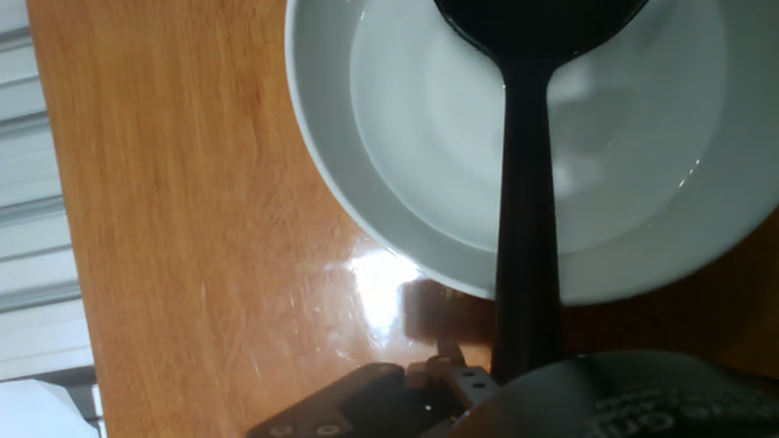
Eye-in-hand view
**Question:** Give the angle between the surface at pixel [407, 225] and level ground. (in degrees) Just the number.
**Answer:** 77

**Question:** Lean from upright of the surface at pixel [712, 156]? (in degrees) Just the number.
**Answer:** 13

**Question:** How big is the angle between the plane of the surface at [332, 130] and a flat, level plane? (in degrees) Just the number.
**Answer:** 76

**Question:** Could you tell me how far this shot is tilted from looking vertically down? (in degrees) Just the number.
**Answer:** 7

